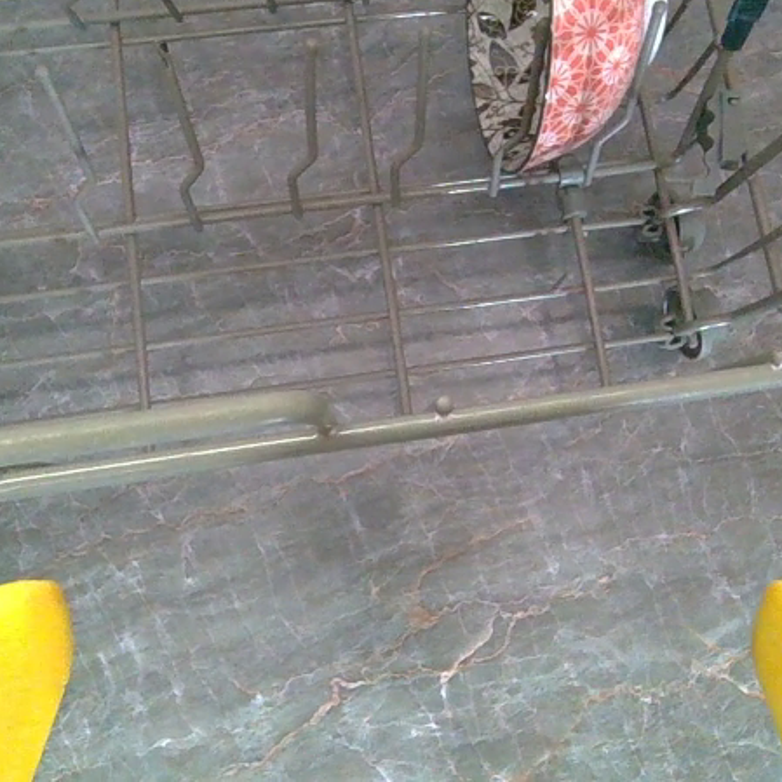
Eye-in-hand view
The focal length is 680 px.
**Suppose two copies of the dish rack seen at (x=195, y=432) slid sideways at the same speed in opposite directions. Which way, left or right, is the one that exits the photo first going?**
Left.

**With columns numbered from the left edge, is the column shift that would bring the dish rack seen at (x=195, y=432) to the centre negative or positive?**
Positive.

